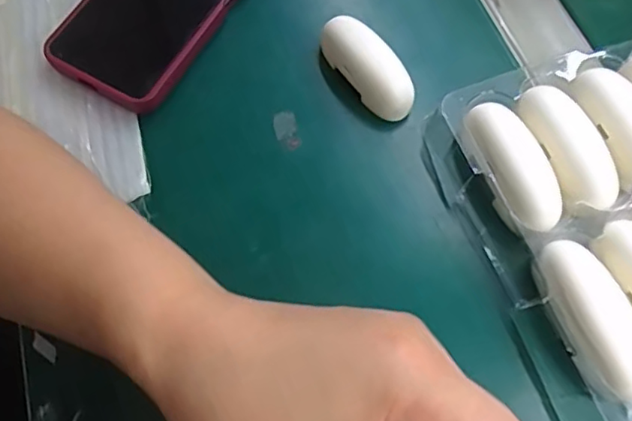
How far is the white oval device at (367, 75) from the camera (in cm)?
32.7
